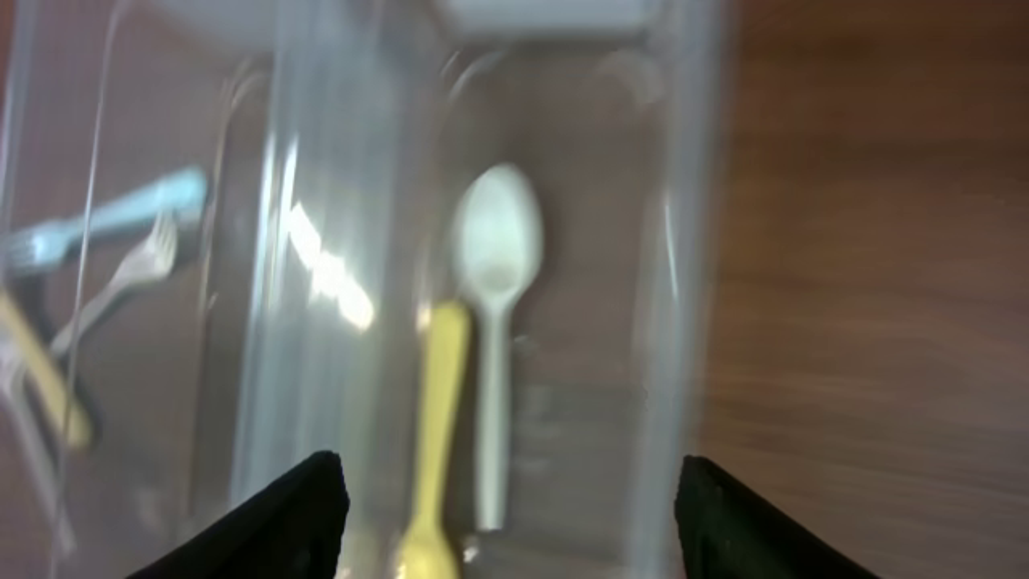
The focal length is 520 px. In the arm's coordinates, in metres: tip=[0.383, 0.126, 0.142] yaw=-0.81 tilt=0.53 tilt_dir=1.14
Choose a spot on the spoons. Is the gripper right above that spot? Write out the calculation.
Spoons: at (497, 306)
Where the gripper would land: (580, 380)
Gap right in the image ≈ -0.040 m
Gap up in the image ≈ 0.034 m
Image right, in the arm's axes = (cos(yaw), sin(yaw)) = (cos(-0.81), sin(-0.81)) = (0.689, -0.724)
Image up, in the arm's axes = (-sin(yaw), cos(yaw)) = (0.724, 0.689)
Move = gap right × image right + gap up × image up = -0.040 × (0.689, -0.724) + 0.034 × (0.724, 0.689) = (-0.003, 0.052) m
Target = tip + move = (0.383, 0.126) + (-0.003, 0.052) = (0.380, 0.178) m
Length of the move = √((-0.003)² + 0.052²) = 0.052 m
Lined up (within 0.02 m)? 0.052 ≥ 0.02, so no
